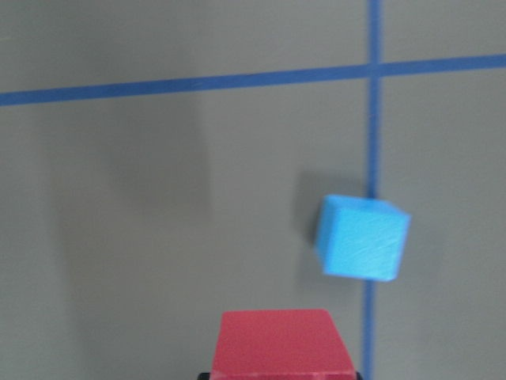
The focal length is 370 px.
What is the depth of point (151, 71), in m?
0.286
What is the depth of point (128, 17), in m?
0.279
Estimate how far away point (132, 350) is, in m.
0.330
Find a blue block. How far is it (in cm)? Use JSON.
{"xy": [362, 233], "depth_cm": 25.9}
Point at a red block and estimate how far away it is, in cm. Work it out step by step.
Location: (264, 344)
Edge pixels: (217, 344), (344, 344)
Size in pixels = 344 - 217 = 127 px
Actual size ~ 5.0 cm
Distance from the camera = focal length * actual size / size in pixels = 370 * 5.0 / 127 = 14.6 cm
